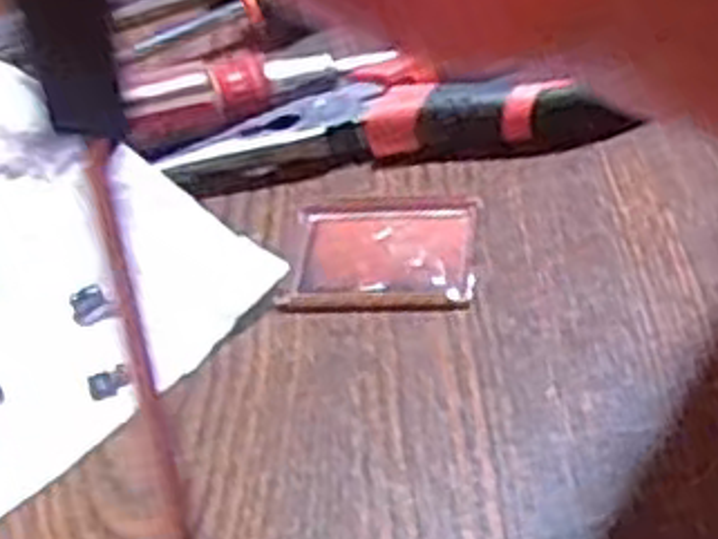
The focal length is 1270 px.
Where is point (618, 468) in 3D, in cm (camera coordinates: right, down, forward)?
(5.7, 4.4, 27.4)

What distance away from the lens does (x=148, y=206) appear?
0.377 metres

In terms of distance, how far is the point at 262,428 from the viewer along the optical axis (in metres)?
0.303

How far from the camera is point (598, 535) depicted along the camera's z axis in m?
0.262

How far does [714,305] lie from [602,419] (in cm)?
4.5

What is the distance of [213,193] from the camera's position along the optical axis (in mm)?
364

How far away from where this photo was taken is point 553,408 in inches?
11.40

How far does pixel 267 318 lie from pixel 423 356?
44 millimetres

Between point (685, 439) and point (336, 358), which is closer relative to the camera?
point (685, 439)

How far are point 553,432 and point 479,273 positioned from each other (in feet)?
0.181

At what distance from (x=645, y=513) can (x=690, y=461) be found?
0.68 inches

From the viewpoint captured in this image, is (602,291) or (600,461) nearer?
(600,461)

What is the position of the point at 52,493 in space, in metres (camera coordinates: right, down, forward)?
(-0.070, 0.052, 0.297)

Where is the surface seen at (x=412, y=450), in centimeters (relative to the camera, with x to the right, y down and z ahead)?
(1.2, 4.2, 29.0)

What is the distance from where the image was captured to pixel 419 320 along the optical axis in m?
0.317

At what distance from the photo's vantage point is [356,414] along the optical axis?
300 mm

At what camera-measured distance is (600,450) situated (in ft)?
0.912

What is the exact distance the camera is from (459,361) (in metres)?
0.305

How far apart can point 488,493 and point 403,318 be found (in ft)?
0.192

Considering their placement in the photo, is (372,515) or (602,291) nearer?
(372,515)

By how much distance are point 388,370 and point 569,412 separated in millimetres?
47
